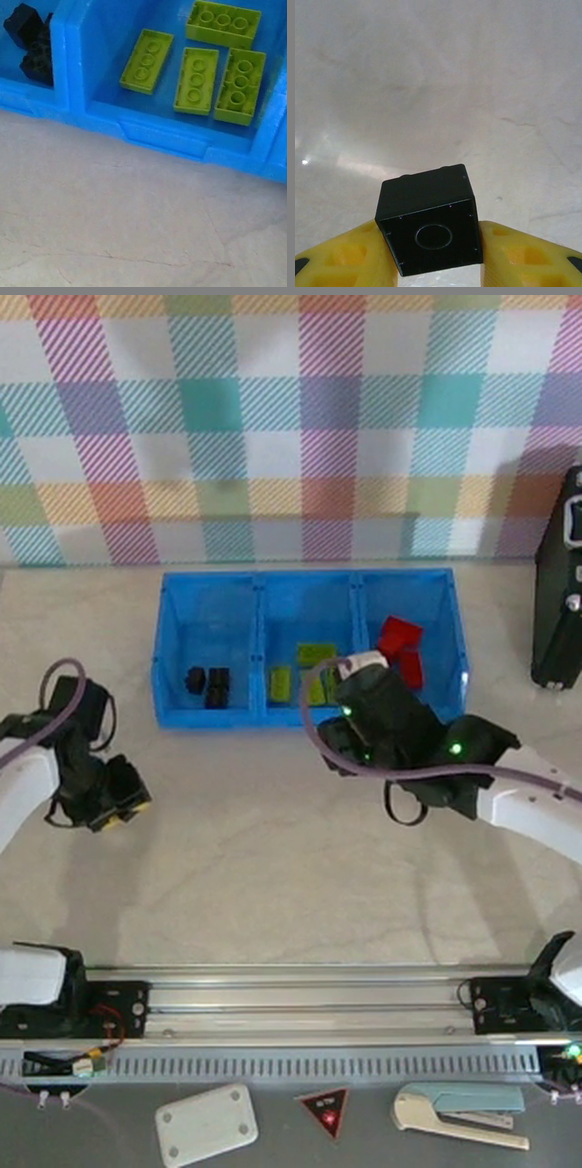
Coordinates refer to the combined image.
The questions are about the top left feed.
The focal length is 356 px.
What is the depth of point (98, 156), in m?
0.326
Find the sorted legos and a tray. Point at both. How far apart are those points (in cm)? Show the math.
Sorted legos: at (196, 79), depth ≈ 32.5 cm
Tray: at (160, 131), depth ≈ 26.8 cm
Difference in the image plane ≈ 6.7 cm
Depth difference = 32.5 - 26.8 = 5.7 cm
Distance = √(difference in the image plane² + depth difference²) = √(6.7² + 5.7²) = 8.8 cm
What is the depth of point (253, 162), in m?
0.254
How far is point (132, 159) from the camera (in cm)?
32.1
